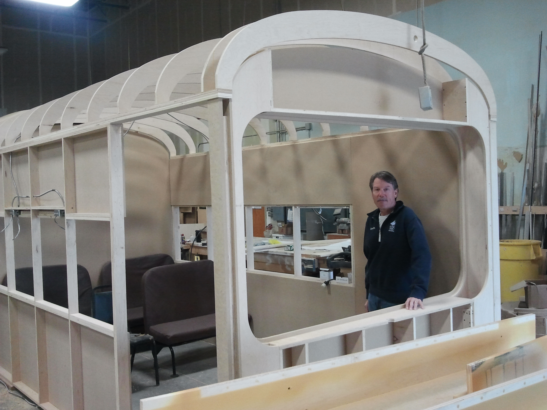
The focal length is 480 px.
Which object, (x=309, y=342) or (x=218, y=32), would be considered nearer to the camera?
(x=309, y=342)

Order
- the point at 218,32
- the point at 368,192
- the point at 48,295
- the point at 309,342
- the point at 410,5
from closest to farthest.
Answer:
1. the point at 309,342
2. the point at 368,192
3. the point at 48,295
4. the point at 410,5
5. the point at 218,32

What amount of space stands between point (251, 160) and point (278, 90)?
304cm

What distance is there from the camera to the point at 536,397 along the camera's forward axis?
87.1 inches

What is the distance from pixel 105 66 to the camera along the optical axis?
1425 cm

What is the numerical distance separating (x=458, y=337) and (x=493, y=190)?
4.59 feet

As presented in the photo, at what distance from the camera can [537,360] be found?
2.40 m

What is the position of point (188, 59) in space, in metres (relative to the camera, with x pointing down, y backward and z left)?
(-0.85, -2.84, 0.50)

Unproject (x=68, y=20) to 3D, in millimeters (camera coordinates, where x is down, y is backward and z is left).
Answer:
(-5433, -14250, 6049)

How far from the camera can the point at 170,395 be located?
69.6 inches

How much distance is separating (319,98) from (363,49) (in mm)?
467

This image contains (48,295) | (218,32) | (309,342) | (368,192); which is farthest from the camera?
(218,32)

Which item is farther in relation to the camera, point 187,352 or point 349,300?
point 187,352

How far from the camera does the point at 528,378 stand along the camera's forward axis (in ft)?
7.00

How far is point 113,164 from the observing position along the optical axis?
119 inches

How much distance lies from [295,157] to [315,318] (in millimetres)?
1672

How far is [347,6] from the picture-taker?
760 cm

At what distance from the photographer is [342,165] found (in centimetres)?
459

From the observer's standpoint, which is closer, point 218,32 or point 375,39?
point 375,39

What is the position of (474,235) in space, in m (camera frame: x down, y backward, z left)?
(0.22, -3.60, -1.50)

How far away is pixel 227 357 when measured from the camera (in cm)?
232

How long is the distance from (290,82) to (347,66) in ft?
1.45

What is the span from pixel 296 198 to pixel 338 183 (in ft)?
1.96
